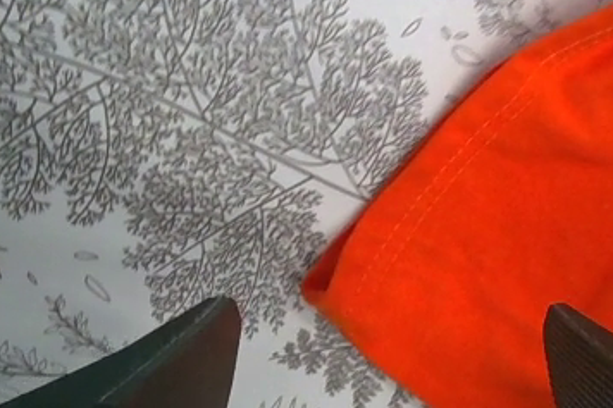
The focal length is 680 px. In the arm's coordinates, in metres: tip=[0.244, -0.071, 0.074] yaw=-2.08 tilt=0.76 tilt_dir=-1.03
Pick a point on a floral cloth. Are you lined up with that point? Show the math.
Floral cloth: at (154, 40)
Going straight down, the gripper lands at: (299, 251)
Gap right in the image ≈ -0.038 m
Gap up in the image ≈ 0.061 m
Image right, in the arm's axes = (cos(yaw), sin(yaw)) = (cos(-2.08), sin(-2.08)) = (-0.487, -0.873)
Image up, in the arm's axes = (-sin(yaw), cos(yaw)) = (0.873, -0.487)
Move = gap right * image right + gap up * image up = -0.038 * (-0.487, -0.873) + 0.061 * (0.873, -0.487) = (0.072, 0.003) m
Target = tip + move = (0.244, -0.071) + (0.072, 0.003) = (0.316, -0.068) m
Length of the move = sqrt(0.072^2 + 0.003^2) = 0.072 m
Lined up (within 0.02 m)? 0.072 >= 0.02, so no
